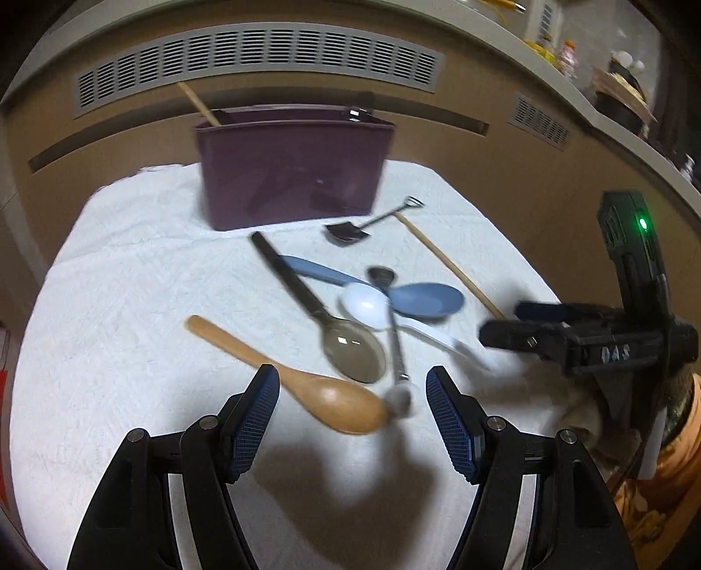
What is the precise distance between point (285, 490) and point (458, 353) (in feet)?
0.492

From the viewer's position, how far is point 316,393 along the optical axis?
14.5cm

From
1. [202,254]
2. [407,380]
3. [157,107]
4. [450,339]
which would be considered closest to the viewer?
[407,380]

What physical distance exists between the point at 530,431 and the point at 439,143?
471 millimetres

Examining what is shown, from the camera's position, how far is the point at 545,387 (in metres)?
0.174

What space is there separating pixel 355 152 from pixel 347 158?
10 mm

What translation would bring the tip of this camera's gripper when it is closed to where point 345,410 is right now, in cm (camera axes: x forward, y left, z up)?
(0.9, 0.3, -2.8)

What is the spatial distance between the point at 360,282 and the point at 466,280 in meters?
0.107

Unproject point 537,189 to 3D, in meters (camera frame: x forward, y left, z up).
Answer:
(0.575, -0.518, 0.298)

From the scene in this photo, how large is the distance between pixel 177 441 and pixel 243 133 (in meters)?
0.210

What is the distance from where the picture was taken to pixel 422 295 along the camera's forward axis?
20.5 centimetres

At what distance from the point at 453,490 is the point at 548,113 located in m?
0.732

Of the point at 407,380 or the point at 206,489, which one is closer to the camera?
the point at 206,489

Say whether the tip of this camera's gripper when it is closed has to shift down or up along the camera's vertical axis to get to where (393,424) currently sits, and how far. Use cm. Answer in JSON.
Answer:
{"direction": "down", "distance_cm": 4.1}

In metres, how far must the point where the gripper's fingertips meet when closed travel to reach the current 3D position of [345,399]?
0.027

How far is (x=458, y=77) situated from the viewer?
32.3 centimetres

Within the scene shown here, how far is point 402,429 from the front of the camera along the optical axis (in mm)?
144

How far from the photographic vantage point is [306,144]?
0.664ft

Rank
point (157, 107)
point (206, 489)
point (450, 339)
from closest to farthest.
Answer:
point (206, 489)
point (450, 339)
point (157, 107)

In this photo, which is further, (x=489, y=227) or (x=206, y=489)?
(x=489, y=227)

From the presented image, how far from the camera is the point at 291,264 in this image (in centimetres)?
21.3

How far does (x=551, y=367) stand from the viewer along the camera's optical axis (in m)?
0.189

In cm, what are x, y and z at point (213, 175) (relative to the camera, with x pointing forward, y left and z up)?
(19.1, 11.8, 10.2)

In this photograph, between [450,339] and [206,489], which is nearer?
[206,489]

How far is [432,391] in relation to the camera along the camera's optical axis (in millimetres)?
106

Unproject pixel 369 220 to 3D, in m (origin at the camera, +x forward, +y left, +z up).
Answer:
(0.284, -0.020, 0.082)

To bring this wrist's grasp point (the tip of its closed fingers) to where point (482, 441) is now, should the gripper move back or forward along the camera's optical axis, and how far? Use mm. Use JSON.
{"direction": "back", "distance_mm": 65}
